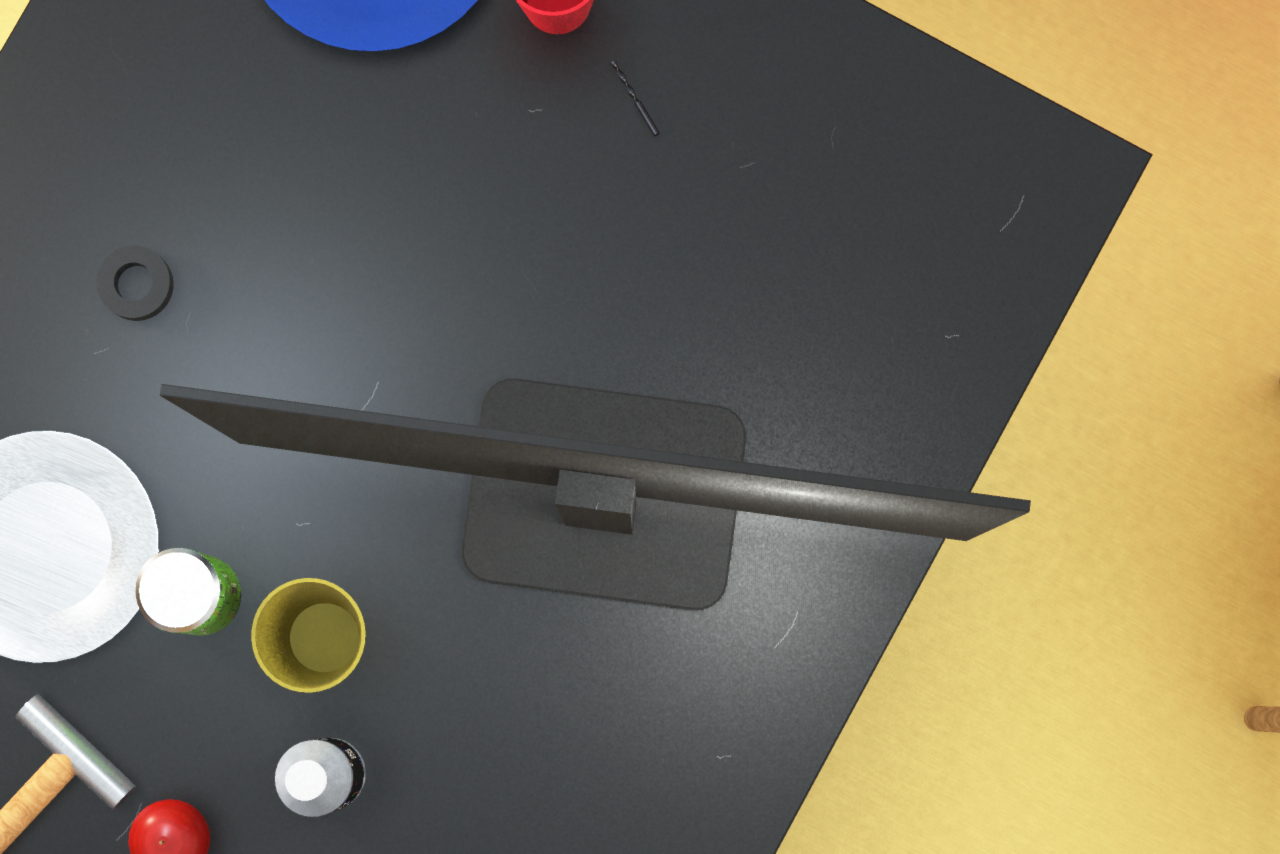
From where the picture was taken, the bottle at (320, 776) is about 6.8 ft away.
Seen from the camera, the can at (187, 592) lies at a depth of 7.0 ft.
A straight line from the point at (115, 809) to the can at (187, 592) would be 0.7 ft long.
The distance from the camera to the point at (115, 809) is 7.3 ft.
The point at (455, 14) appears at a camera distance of 7.5 ft.
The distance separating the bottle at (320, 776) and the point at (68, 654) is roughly 0.9 ft.
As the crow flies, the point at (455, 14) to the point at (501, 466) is 1.4 ft.
